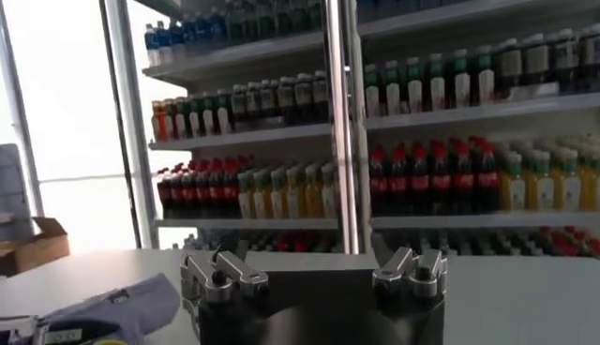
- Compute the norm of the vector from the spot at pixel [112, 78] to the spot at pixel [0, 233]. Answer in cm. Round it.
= 243
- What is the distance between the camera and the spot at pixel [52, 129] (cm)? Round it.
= 256
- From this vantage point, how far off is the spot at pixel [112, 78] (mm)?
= 1335
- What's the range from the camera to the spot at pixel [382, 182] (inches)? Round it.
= 44
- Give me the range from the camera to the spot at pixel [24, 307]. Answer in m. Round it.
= 0.56
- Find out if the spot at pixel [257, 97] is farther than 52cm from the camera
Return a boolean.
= true
